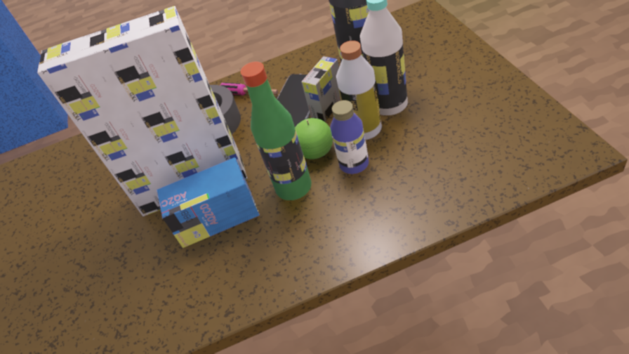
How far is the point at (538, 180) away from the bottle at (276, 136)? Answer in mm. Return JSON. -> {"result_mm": 379}
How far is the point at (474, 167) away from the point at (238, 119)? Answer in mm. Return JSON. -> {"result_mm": 429}
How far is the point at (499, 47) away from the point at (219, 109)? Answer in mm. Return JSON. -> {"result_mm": 1577}
